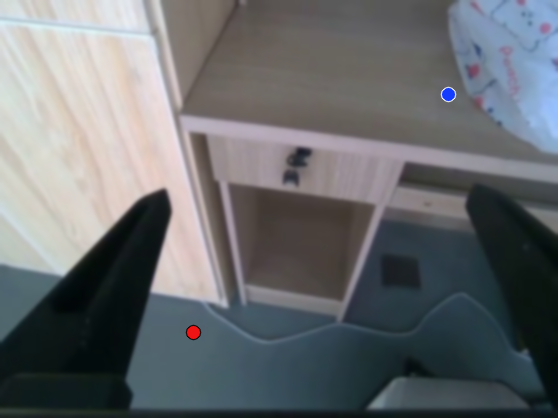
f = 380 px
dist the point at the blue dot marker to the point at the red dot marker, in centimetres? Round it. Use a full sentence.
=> The segment joining the point at the blue dot marker and the point at the red dot marker has a length of 88 cm.
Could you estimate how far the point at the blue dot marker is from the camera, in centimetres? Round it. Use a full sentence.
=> The depth of the point at the blue dot marker is 59 cm.
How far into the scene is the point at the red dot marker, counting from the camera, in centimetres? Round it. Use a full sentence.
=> The range from the camera to the point at the red dot marker is 108 cm.
